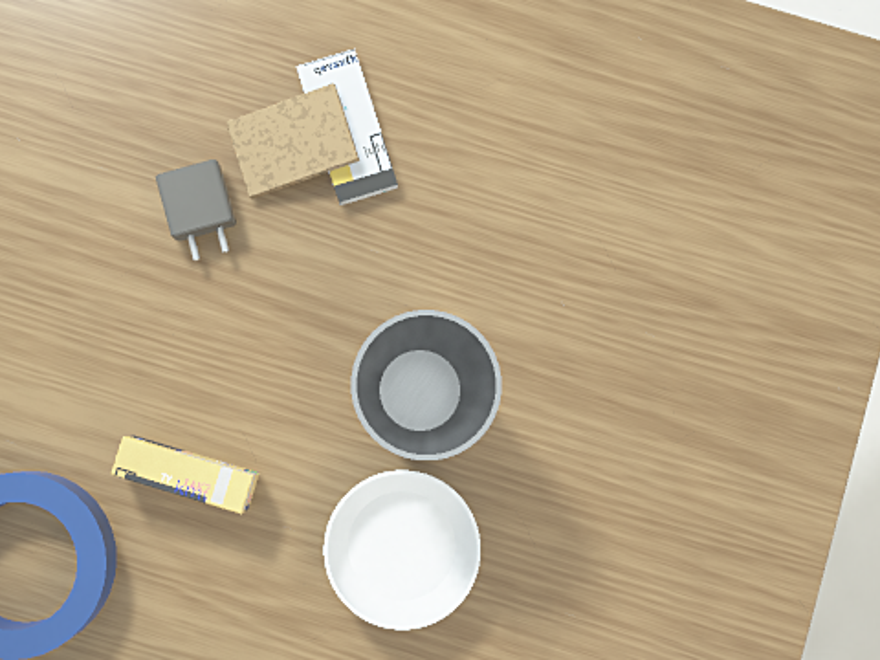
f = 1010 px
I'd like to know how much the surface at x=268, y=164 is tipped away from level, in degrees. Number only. 10
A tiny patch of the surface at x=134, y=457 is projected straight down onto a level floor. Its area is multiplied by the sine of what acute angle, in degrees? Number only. 90
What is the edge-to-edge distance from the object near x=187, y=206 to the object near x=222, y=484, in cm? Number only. 11.6
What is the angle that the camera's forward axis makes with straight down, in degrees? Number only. 6
